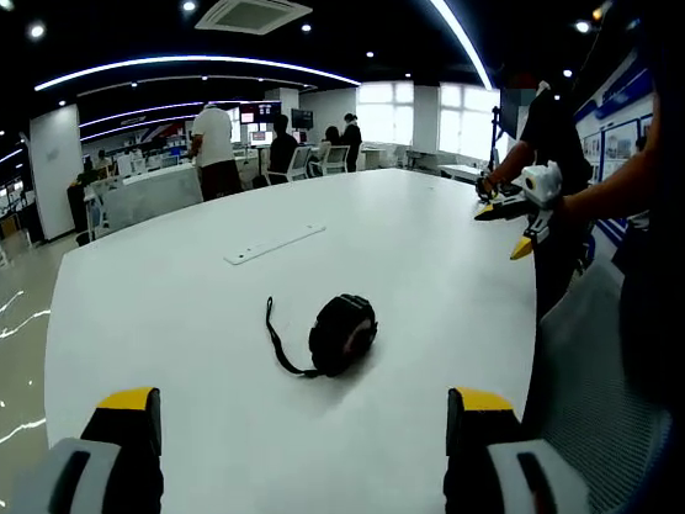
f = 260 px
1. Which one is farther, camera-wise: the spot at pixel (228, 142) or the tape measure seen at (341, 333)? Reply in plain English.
The spot at pixel (228, 142) sits farther back.
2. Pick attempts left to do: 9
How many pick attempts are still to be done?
9 pick attempts
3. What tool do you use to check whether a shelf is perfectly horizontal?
A spirit level
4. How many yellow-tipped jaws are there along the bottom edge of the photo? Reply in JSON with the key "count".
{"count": 2}
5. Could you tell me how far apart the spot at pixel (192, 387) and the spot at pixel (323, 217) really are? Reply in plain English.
Estimated: 2.1 feet.
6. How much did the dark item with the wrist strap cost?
I can't tell its price from the photo.
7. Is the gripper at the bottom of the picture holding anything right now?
No, nothing
